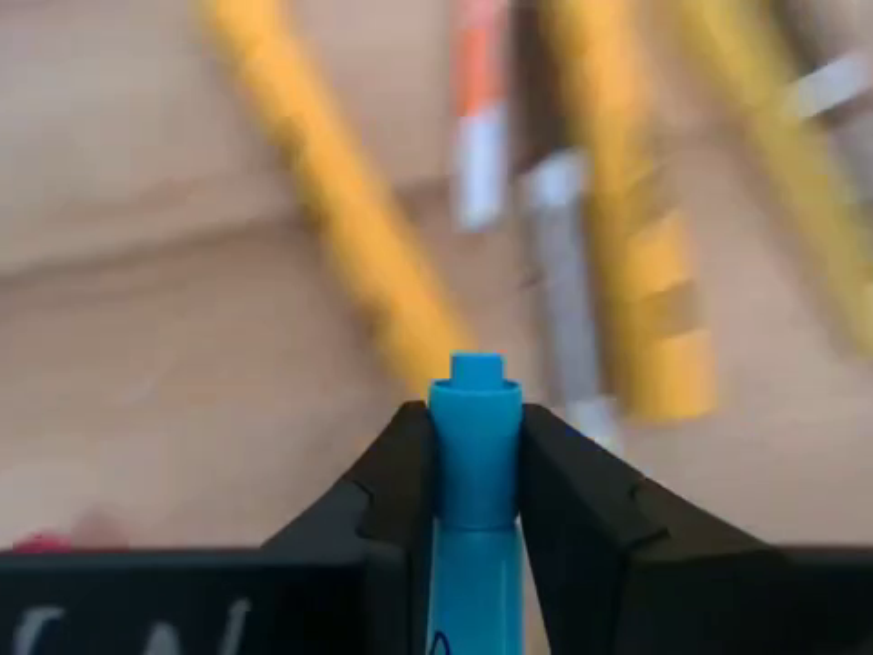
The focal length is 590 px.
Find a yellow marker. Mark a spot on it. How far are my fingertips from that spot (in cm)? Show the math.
Where the fingertips would meet: at (479, 435), depth ≈ 11.0 cm
Yellow marker: at (390, 279), depth ≈ 13.7 cm
Forward = object depth - fingertip depth = 13.7 - 11.0 = 2.7 cm
Right of the fingertips ≈ -1.8 cm
Down from the fingertips ≈ -3.1 cm
Distance = sqrt(forward^2 + right^2 + down^2) = sqrt(2.7^2 + (-1.8)^2 + (-3.1)^2) = 4.5 cm
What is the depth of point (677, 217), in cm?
15.7
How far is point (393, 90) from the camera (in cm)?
15.4
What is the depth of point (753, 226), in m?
0.159
